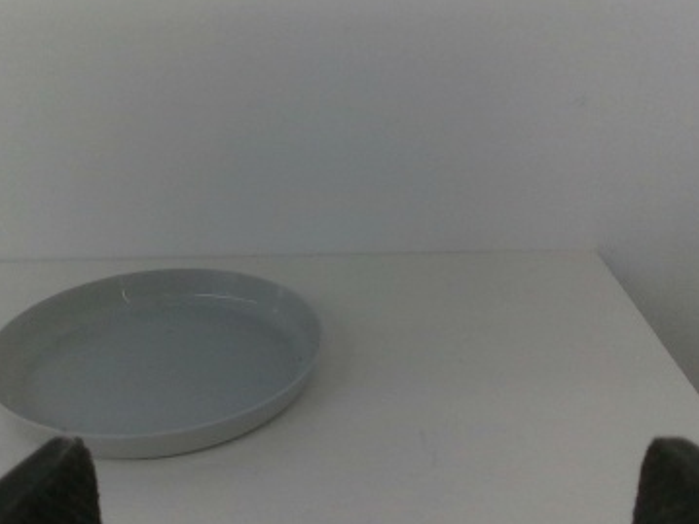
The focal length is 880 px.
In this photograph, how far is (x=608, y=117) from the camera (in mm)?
626

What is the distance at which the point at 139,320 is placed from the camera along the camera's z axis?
55.4cm

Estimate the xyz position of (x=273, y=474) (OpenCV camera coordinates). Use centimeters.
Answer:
(-3.6, 10.1, 41.4)

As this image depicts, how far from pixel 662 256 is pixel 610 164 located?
0.088 metres

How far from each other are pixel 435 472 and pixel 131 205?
32.2cm

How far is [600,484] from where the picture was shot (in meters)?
0.412

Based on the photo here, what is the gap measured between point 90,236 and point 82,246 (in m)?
0.010

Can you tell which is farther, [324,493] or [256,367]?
[256,367]

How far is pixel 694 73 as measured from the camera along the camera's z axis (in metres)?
0.617

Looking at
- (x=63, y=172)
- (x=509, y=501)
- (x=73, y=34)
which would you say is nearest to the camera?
(x=509, y=501)

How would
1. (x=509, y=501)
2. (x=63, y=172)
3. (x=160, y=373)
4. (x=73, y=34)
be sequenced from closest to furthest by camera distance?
(x=509, y=501), (x=160, y=373), (x=73, y=34), (x=63, y=172)

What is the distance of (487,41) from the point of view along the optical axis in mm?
597

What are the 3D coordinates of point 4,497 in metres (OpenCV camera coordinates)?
(-0.038, 0.026, 0.095)

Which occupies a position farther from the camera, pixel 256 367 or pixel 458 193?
pixel 458 193

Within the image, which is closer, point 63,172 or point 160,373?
point 160,373

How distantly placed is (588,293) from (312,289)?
0.187 meters

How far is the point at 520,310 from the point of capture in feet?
1.896

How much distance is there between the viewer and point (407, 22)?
58.8 centimetres

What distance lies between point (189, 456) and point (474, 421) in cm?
14.6

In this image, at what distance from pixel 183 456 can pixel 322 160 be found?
0.879ft

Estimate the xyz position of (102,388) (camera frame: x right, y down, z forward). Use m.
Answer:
(-0.136, 0.070, 0.478)

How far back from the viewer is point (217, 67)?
592mm

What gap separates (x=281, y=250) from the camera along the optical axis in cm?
65.1
